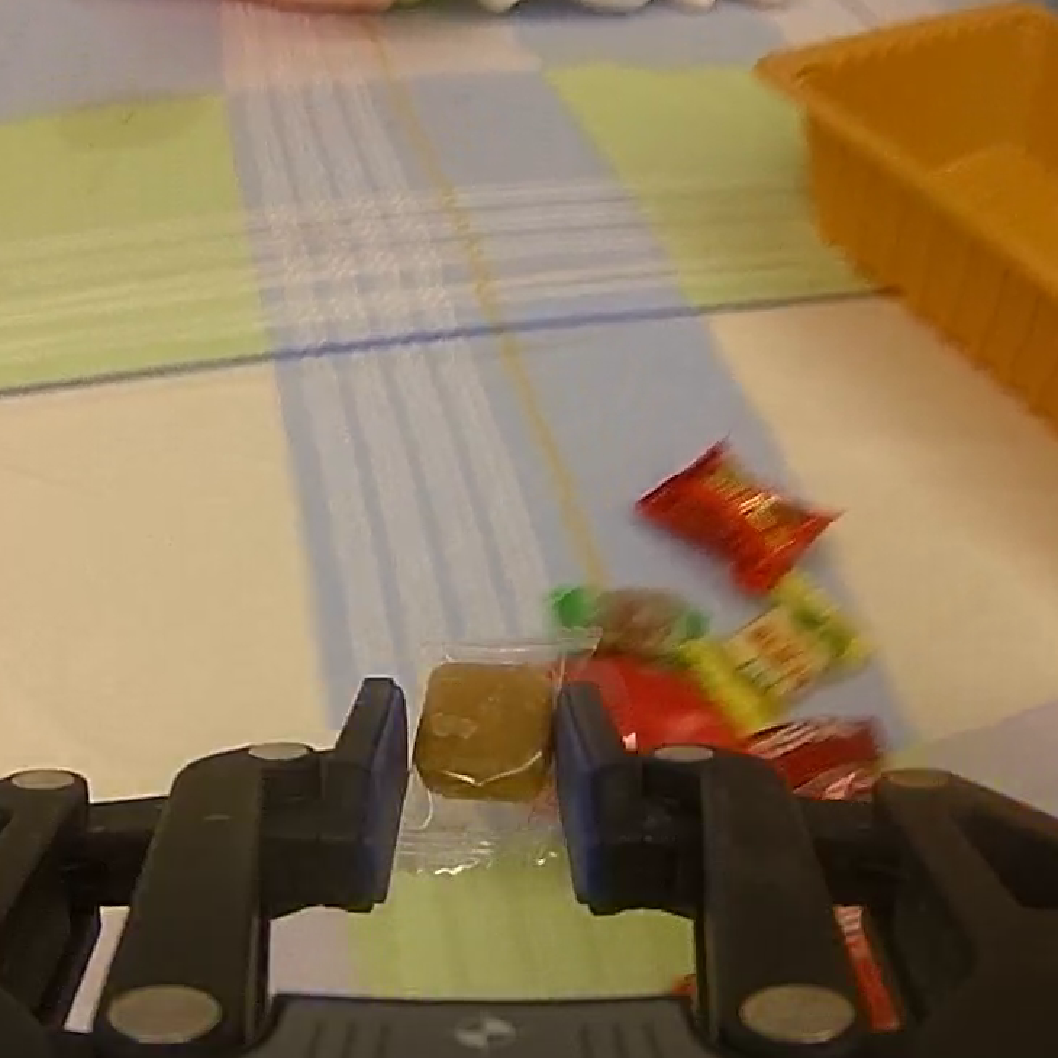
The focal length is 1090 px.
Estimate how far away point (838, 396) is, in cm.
34.7
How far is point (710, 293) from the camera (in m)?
0.380
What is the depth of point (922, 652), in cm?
27.8
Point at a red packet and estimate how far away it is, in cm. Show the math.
Location: (707, 502)
Opposite edges: (678, 471), (797, 558)
Span in the image = √((797 − 678)² + (558 − 471)²) = 147 px
Physical span ≈ 4.1 cm
Distance = focal length × physical span / span in the image = 1090 × 4.1 / 147 = 30.4 cm
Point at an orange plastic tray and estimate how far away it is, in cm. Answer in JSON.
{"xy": [997, 168], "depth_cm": 45.5}
